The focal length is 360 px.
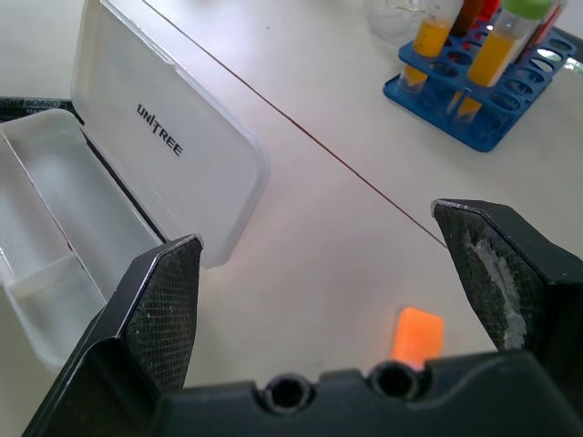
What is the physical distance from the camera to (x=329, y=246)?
0.266 meters

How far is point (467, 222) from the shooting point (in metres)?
0.083

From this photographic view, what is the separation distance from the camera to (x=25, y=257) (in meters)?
0.210

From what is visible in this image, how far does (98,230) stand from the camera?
230 millimetres

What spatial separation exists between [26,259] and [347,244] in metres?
0.208

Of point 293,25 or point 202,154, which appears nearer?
point 202,154

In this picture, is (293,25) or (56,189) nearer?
(56,189)

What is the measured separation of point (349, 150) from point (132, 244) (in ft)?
0.674

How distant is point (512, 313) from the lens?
6.8 centimetres

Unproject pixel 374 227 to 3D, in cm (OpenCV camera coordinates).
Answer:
(7.0, 0.7, 28.6)

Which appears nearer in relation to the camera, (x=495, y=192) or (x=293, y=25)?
(x=495, y=192)

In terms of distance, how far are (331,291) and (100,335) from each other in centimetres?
19.5

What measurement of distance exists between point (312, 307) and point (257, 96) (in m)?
0.221

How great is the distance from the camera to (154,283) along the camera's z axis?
0.073m

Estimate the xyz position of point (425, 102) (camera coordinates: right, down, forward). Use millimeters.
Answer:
(149, -125, 385)

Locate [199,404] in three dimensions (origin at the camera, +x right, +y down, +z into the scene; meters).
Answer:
(-0.012, 0.025, 0.048)

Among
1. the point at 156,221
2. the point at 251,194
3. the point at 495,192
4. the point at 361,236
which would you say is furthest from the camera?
the point at 495,192

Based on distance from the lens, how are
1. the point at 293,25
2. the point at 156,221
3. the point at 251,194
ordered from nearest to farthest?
the point at 251,194
the point at 156,221
the point at 293,25

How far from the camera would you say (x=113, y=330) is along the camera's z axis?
6.1cm

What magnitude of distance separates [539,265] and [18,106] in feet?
1.158

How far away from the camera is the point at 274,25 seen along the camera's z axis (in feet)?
1.454

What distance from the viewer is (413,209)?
30.7cm

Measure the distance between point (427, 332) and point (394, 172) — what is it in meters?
0.153
